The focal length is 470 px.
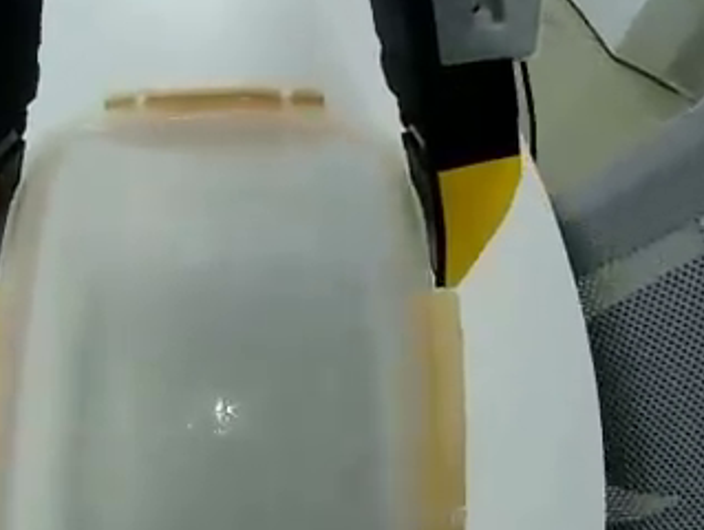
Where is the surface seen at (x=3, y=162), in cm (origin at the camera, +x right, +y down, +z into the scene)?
(-7.5, -2.8, 8.3)

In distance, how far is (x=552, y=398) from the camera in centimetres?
18.8

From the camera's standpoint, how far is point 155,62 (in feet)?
0.730

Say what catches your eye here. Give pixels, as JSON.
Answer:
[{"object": "clear plastic container", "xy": [210, 451]}]

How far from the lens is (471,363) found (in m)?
0.185

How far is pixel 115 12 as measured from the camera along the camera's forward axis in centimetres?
24.1

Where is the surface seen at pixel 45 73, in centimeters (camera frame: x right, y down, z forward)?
(-16.0, -12.1, 21.0)

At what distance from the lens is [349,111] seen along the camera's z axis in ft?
0.747

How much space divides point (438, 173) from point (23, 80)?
0.092 m

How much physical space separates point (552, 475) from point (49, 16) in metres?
0.383

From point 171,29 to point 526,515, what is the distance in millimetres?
303

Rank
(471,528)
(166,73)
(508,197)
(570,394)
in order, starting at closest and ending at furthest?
(508,197) < (471,528) < (570,394) < (166,73)

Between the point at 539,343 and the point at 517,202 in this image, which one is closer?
the point at 539,343

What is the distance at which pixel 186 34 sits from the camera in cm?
23.7

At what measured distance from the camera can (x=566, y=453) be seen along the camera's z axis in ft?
0.589

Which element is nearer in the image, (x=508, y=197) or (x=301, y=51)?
(x=508, y=197)

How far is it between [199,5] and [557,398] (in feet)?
0.943

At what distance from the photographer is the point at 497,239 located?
0.702 ft
